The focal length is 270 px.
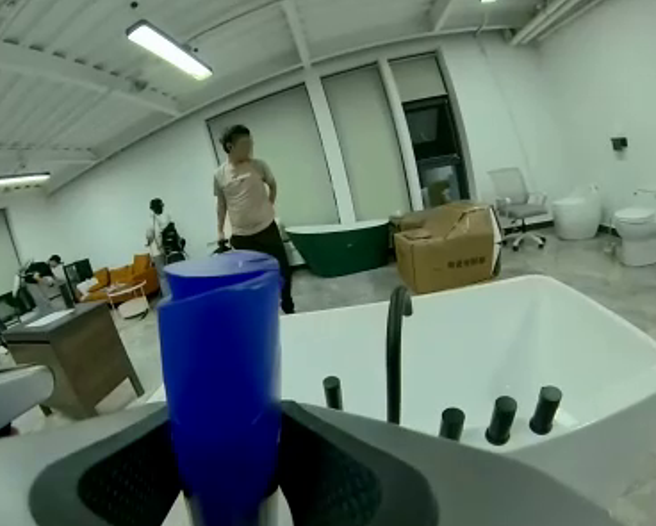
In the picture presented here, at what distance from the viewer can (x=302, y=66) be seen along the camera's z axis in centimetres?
338.0

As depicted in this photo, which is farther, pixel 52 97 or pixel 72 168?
pixel 72 168

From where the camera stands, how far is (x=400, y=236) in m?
2.809

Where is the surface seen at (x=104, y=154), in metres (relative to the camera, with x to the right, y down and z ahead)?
(-3.741, -2.043, 3.488)

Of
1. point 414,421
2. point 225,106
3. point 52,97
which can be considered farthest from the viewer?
point 225,106

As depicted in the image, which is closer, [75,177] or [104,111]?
[104,111]

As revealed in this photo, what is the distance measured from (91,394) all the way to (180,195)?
11.759ft

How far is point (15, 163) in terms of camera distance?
2.208 meters

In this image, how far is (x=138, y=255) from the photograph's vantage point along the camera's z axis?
407.5 centimetres

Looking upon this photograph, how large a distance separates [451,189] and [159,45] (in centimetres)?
389.0

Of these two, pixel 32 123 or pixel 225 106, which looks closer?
pixel 32 123

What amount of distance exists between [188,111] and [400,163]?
121.86 inches

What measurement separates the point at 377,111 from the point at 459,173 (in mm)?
1420

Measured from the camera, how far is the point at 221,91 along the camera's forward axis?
3.258 m

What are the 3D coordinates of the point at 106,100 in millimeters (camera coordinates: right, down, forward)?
(-2560, -2136, 2329)

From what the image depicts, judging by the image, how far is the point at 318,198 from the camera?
12.956ft

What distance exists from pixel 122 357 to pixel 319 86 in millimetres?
3937

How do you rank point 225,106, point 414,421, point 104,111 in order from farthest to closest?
point 225,106, point 104,111, point 414,421

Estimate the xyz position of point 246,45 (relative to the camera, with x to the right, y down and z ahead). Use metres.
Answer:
(-0.758, -2.571, 2.626)

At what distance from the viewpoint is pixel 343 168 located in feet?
12.242

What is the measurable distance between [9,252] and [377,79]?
7267mm

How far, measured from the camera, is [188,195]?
12.776ft

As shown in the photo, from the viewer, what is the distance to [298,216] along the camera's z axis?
401.0 centimetres
